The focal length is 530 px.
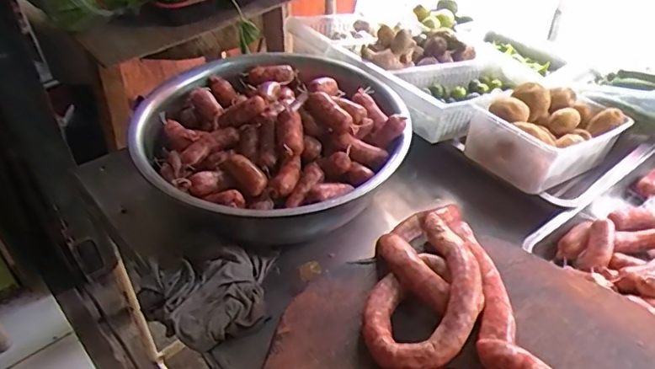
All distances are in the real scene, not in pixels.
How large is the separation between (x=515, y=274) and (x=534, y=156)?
0.661ft

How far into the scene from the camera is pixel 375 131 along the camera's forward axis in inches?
28.89

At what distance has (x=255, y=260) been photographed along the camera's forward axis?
26.95 inches

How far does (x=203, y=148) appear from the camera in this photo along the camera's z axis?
683 millimetres

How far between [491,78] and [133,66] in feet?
2.799

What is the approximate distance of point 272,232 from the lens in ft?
2.212

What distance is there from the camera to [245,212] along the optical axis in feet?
1.976

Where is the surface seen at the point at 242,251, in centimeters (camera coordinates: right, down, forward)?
(-10.6, 8.4, 66.8)

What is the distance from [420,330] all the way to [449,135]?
0.384 m

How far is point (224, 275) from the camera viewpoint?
63.4cm

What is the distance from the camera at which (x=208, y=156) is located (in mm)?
684

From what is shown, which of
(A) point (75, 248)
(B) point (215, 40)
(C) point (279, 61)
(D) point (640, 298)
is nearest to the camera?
(D) point (640, 298)

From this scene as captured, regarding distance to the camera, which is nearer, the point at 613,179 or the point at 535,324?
the point at 535,324

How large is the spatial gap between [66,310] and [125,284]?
611mm

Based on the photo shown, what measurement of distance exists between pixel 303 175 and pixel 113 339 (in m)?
1.050

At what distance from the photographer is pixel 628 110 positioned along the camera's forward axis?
0.831 metres

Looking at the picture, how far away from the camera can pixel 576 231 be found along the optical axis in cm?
69.7

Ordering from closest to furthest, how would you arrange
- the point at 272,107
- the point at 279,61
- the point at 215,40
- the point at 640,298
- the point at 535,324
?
the point at 535,324
the point at 640,298
the point at 272,107
the point at 279,61
the point at 215,40

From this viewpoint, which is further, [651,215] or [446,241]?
[651,215]

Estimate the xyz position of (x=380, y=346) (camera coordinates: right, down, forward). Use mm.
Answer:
(47, 141, 465)

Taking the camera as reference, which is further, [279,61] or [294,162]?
[279,61]

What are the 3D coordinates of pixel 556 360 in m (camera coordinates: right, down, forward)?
(0.208, 0.160, 0.483)

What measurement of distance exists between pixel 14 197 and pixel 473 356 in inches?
49.44
